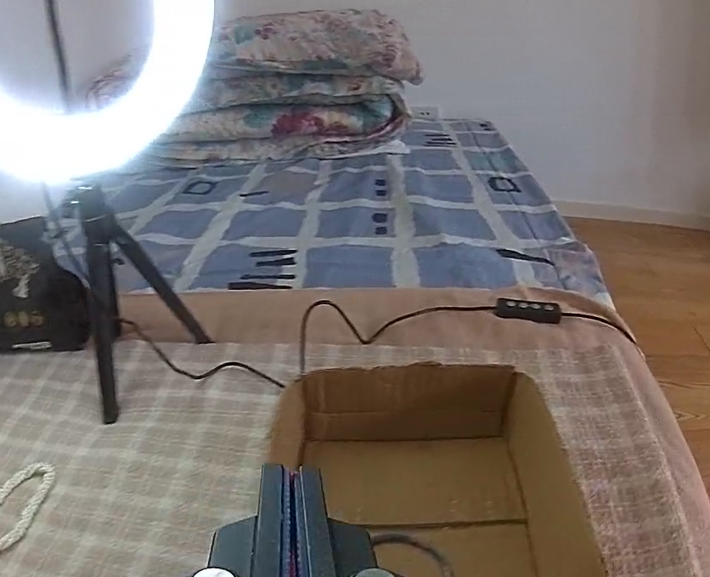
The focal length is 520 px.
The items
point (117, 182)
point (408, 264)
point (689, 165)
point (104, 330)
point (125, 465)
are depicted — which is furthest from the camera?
point (689, 165)

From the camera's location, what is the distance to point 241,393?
43.1 centimetres

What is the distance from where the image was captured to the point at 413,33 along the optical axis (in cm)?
140.5

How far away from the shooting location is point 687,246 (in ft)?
4.770

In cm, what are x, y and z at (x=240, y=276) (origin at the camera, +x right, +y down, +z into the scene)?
(-14.5, -1.6, 65.6)

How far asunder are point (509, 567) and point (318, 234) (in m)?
0.573

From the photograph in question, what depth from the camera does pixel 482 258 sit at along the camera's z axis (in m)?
0.671

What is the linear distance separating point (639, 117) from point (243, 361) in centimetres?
154.0

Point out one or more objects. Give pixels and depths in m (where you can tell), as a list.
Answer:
- ring light [64, 14]
- box [560, 481]: 0.276 m

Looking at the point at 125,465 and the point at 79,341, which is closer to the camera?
the point at 125,465

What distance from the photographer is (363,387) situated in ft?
1.191

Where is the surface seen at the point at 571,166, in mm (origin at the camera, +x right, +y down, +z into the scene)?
(702, -399, 1554)

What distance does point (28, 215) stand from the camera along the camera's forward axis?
927mm

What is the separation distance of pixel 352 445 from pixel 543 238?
500mm

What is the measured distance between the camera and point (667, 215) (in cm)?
157.7

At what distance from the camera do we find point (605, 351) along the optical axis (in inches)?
17.63

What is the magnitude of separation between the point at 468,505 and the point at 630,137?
1.557 m

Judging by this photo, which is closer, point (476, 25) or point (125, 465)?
point (125, 465)
